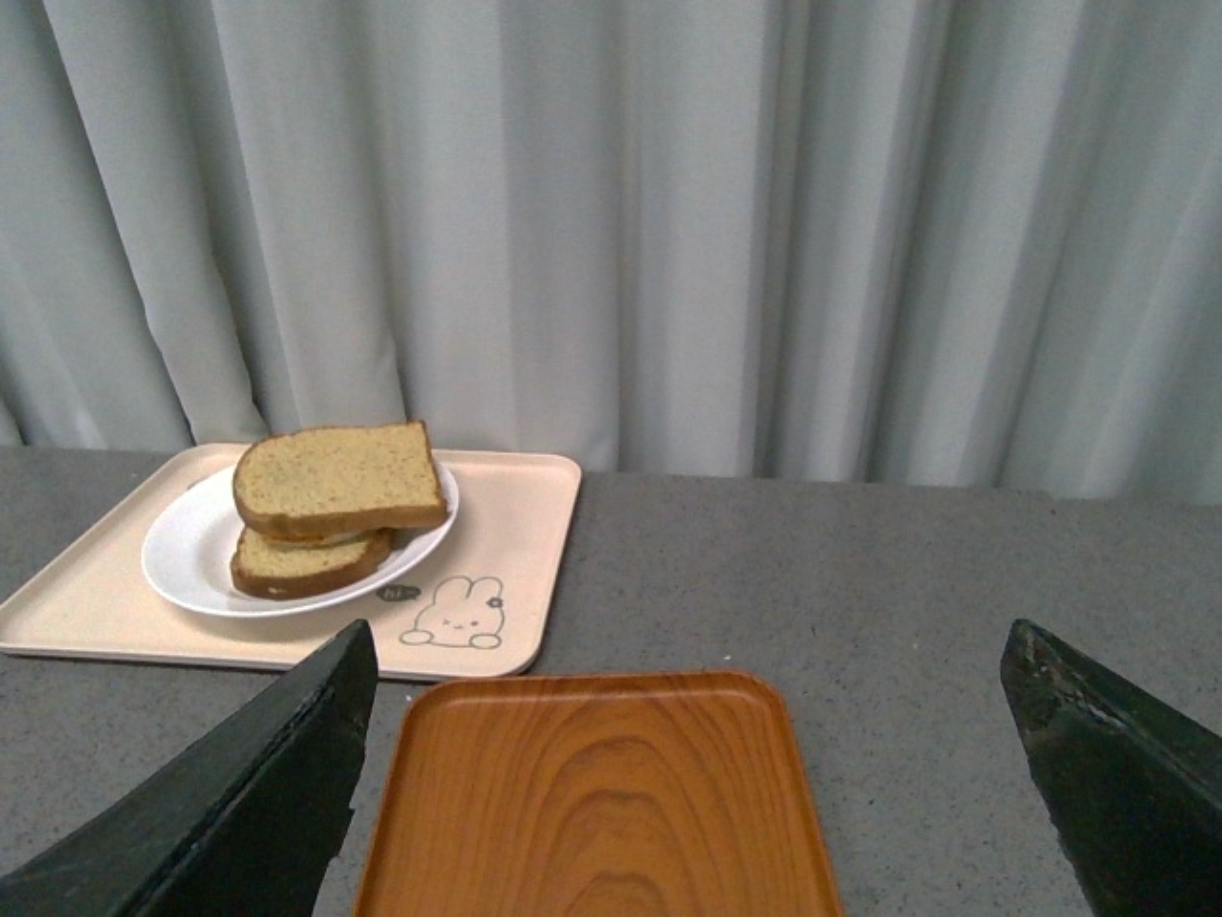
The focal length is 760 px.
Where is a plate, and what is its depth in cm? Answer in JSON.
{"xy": [193, 535], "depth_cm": 59.8}
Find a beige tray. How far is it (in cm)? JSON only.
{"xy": [90, 606], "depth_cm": 53.7}
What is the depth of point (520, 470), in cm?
68.5
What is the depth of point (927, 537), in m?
0.598
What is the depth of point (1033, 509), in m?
0.632
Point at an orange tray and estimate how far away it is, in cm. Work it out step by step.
Pixel: (604, 793)
Endpoints: (384, 794), (810, 794)
Span in the image = 810 − 384 = 426 px
Real span ≈ 22.2 cm
Depth = focal length × real span / span in the image = 760 × 22.2 / 426 = 39.6 cm
